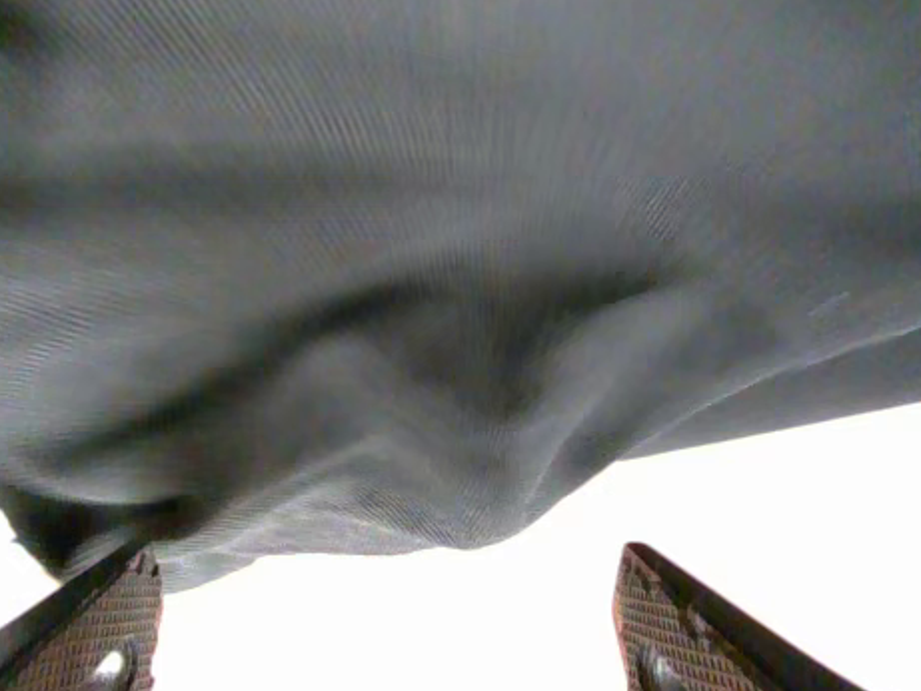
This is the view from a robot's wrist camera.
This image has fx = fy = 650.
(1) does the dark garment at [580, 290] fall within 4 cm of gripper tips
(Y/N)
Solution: N.
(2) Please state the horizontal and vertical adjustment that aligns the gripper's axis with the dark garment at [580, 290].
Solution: Right 3.7 cm / up 2.7 cm.
